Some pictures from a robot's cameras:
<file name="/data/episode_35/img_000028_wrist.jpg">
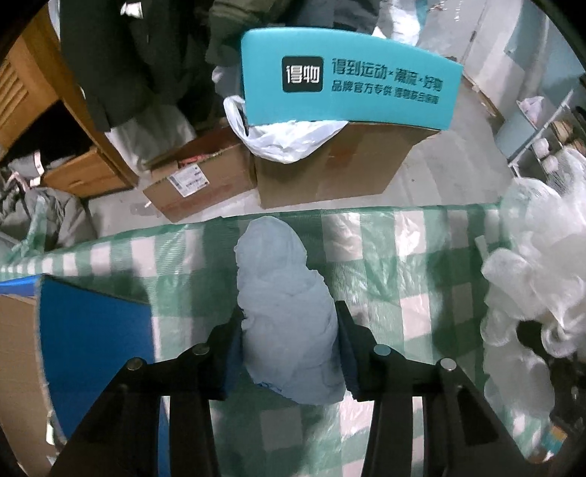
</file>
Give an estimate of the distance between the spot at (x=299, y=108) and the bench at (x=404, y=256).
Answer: approx. 9.0in
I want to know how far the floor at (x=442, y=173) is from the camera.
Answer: approx. 26.5in
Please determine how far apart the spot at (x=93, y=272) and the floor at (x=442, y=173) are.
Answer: approx. 36.5in
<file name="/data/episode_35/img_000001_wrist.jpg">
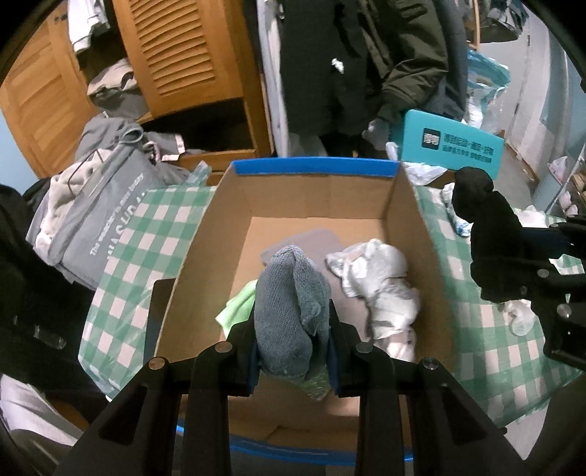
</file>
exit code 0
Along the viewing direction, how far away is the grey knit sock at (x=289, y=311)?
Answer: approx. 3.2in
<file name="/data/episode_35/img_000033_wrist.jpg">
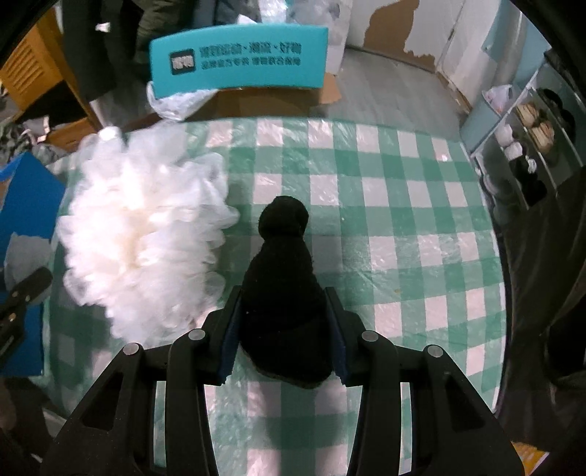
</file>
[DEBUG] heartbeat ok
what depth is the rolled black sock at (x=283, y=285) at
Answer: approx. 3.9in
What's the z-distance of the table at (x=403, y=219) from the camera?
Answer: approx. 9.0in
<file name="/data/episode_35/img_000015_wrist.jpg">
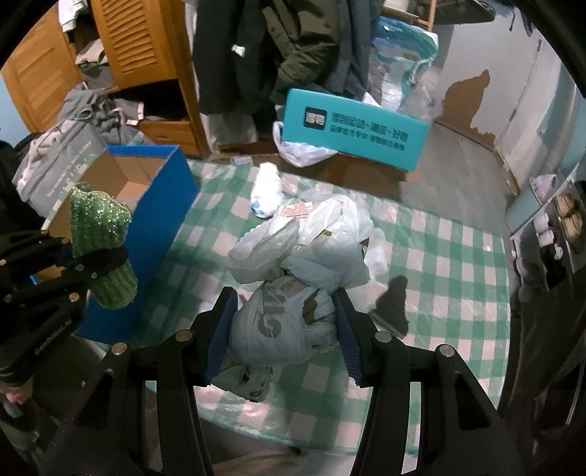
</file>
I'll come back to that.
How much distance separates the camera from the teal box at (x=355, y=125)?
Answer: approx. 18.0in
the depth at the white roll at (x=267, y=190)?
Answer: approx. 13.1in
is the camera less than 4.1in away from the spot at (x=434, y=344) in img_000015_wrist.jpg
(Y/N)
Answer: N
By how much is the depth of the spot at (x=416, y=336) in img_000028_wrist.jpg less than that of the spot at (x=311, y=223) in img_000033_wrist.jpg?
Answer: 2.7in
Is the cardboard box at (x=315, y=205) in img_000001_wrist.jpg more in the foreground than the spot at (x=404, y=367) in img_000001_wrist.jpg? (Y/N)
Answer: N
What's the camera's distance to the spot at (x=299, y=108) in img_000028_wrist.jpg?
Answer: approx. 10.7in
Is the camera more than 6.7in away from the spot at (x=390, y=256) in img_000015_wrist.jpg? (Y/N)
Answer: Y
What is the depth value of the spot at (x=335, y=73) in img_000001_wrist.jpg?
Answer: approx. 17.0in
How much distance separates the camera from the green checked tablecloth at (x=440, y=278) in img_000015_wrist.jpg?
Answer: approx. 12.2in
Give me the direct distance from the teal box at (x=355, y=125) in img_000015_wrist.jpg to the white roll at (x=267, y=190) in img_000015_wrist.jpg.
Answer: approx. 11.6in
